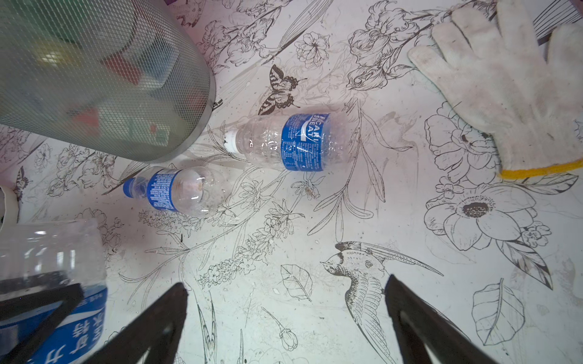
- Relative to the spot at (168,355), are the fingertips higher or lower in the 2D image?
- Higher
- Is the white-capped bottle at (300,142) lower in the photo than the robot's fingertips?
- Nope
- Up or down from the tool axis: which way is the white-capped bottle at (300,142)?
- Up
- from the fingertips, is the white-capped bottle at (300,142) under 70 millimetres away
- Nope
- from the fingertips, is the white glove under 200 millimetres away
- Nope
